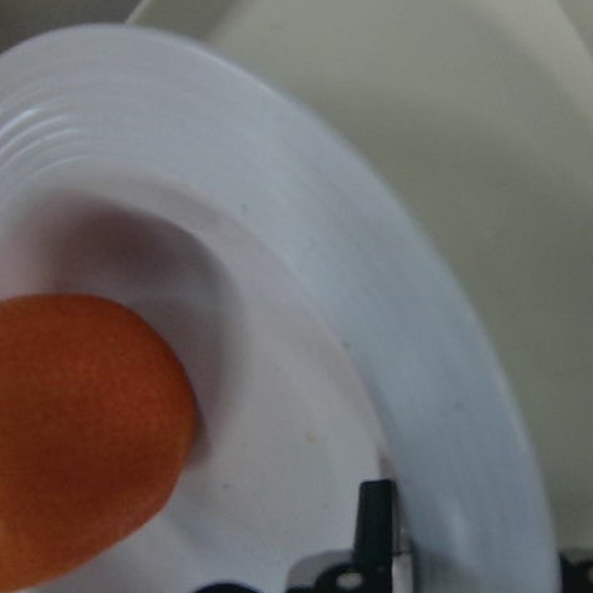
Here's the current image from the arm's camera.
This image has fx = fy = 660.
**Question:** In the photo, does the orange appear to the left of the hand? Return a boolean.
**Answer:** true

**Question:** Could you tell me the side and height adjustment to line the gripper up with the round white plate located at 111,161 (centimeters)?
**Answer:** left: 7.4 cm / up: 8.6 cm

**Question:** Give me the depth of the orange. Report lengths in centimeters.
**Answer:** about 15.6 cm

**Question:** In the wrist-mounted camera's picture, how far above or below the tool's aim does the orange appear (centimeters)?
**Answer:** up: 3.0 cm

